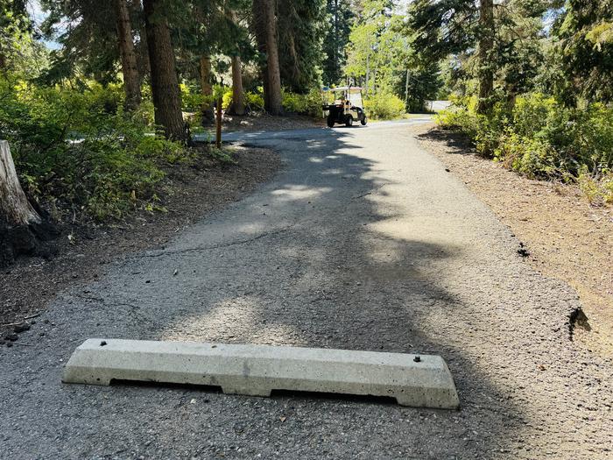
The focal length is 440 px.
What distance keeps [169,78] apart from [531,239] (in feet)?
26.6

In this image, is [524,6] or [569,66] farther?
[524,6]

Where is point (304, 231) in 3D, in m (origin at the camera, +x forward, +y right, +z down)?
(5.68, -0.03, 0.02)

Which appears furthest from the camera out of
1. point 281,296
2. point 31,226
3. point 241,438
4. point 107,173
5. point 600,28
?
point 600,28

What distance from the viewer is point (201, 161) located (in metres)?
9.62

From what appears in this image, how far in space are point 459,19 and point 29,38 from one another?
13664mm

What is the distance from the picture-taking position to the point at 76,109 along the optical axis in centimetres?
656

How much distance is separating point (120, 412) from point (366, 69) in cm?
4388

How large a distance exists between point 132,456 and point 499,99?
13961 mm

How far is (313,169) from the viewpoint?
10.2 m

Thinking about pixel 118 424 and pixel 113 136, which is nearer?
pixel 118 424

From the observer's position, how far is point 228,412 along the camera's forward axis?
241 cm

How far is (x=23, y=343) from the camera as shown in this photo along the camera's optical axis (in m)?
3.13

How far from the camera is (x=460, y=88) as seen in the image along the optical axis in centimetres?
1825

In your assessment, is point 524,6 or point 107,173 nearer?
point 107,173

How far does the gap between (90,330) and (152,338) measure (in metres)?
0.53

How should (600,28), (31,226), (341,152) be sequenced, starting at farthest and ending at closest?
(341,152)
(600,28)
(31,226)

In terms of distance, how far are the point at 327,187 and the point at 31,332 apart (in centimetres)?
586

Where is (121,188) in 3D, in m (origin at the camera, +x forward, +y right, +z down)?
(6.52, -2.76, -0.61)

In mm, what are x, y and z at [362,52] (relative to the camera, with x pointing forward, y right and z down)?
(42000, 5342, -17077)

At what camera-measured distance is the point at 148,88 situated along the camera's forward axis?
67.8 feet

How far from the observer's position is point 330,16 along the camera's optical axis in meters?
32.0

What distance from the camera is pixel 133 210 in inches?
246
